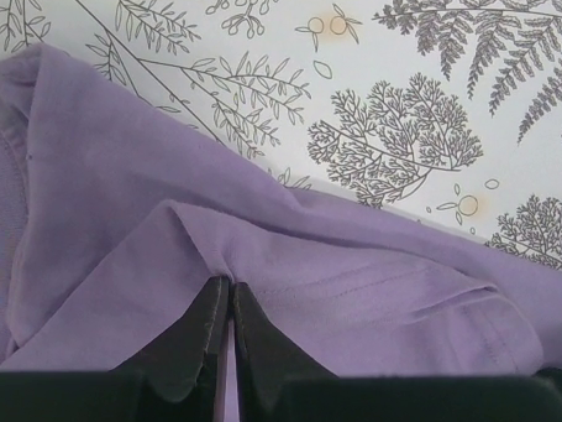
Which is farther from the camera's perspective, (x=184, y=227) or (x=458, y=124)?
(x=458, y=124)

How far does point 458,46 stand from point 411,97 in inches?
1.08

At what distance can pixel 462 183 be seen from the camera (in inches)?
8.55

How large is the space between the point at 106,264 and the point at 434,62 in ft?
0.503

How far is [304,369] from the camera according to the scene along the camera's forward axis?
8.1 cm

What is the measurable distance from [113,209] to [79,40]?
6.4 cm

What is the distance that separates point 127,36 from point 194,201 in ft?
0.217

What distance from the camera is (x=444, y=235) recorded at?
0.214 meters

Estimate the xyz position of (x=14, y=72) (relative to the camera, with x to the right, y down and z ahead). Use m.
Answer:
(-0.094, -0.049, 0.164)

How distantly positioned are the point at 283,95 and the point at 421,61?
0.058 meters

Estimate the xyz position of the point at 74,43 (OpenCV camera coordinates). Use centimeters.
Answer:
(-7.6, -6.2, 17.5)

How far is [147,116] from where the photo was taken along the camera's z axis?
0.577 feet

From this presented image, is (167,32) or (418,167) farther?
(418,167)

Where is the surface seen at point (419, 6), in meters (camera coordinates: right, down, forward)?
(0.054, -0.080, 0.200)

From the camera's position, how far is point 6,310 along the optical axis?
0.582ft

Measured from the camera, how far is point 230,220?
0.602ft

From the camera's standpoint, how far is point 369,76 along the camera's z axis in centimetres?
20.1

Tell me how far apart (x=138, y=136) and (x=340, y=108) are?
81 millimetres

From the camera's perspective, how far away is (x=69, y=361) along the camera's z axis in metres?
0.176

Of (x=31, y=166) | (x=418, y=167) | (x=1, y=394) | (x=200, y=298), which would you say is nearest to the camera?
(x=1, y=394)

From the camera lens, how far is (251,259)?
0.604 feet

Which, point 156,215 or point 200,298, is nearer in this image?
point 200,298

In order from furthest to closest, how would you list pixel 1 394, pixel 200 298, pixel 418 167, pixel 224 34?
pixel 418 167, pixel 224 34, pixel 200 298, pixel 1 394
